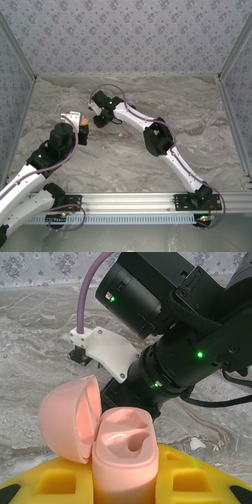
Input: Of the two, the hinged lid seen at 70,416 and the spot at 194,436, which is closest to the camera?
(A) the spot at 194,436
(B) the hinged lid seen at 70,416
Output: (B)
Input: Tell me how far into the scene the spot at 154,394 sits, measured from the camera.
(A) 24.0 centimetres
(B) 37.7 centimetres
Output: (A)
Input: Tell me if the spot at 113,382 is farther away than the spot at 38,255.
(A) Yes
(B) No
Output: (B)
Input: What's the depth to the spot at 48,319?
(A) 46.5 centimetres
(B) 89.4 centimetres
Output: (A)
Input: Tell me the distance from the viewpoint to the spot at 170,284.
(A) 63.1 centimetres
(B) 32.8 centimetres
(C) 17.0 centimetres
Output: (C)
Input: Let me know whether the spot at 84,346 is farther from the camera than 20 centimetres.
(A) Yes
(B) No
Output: (A)
